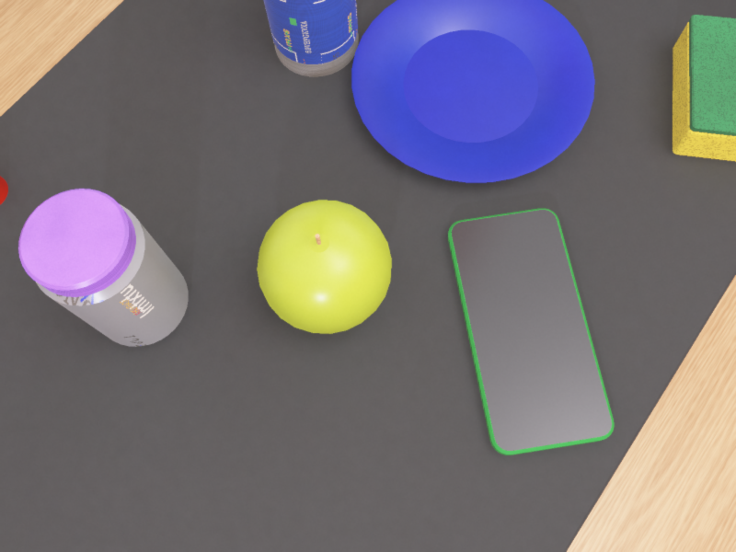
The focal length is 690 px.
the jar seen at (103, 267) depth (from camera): 357 mm
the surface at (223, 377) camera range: 451 mm
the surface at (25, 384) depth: 453 mm
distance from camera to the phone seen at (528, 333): 447 mm
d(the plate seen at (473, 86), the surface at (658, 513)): 786 mm
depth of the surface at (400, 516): 418 mm
